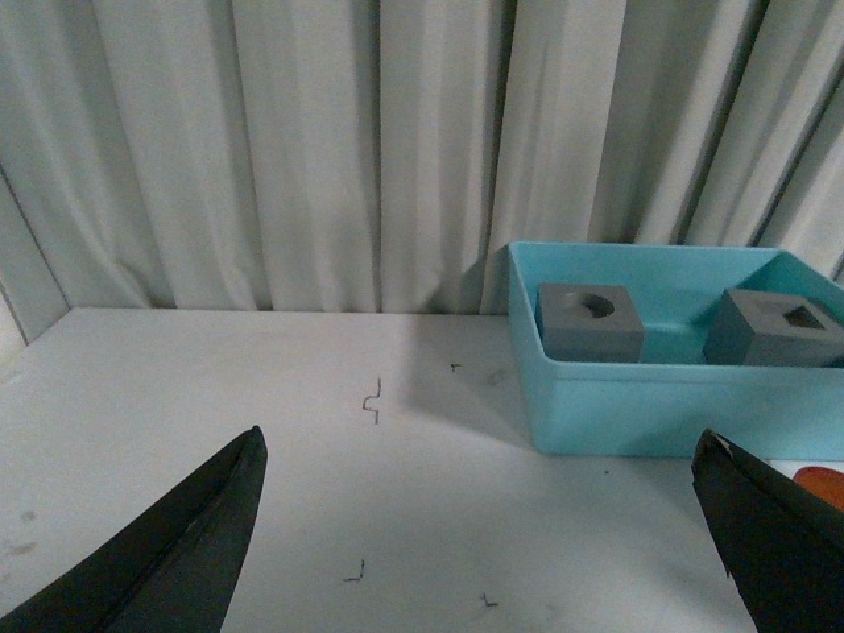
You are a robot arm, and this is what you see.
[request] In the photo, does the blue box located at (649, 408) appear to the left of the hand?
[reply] no
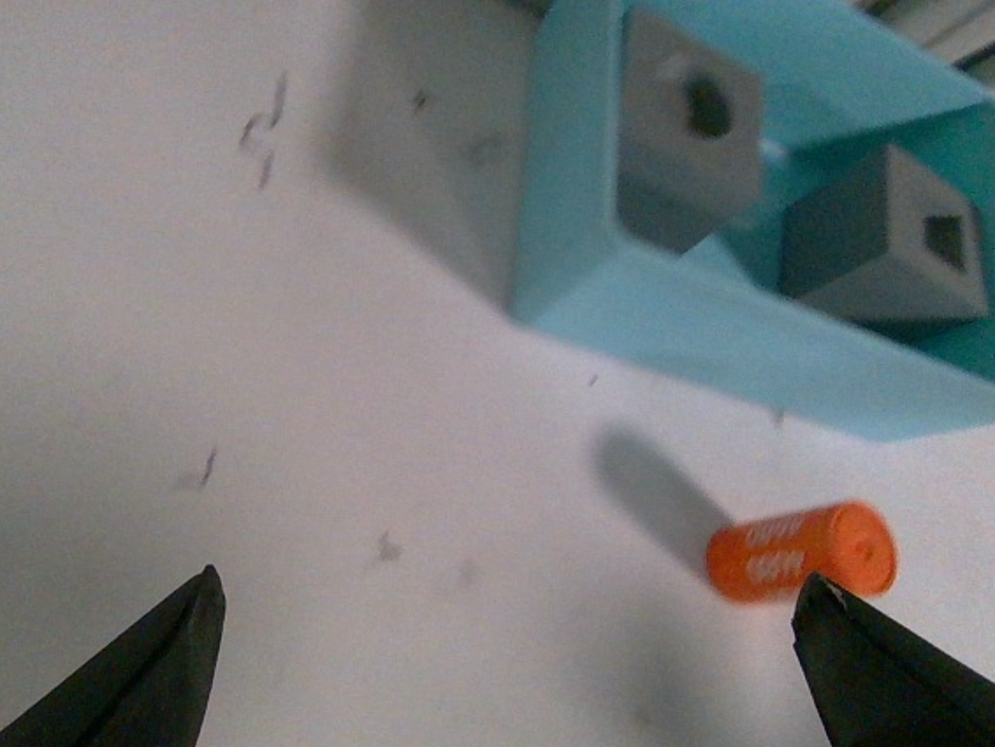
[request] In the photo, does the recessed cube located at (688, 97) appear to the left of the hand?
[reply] no
